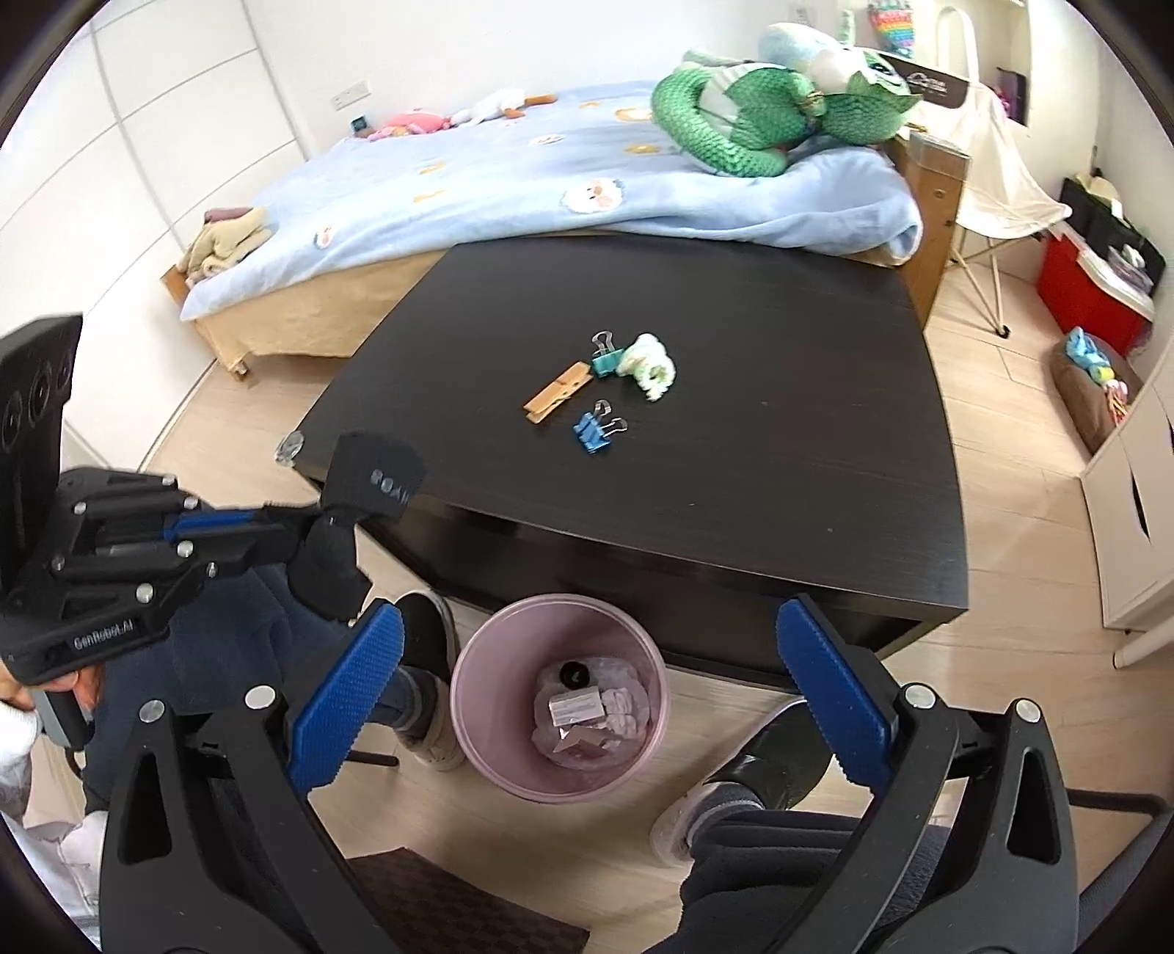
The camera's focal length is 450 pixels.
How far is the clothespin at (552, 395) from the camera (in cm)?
35.4
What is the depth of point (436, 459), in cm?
33.5
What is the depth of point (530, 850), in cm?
44.5
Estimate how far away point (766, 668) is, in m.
0.477
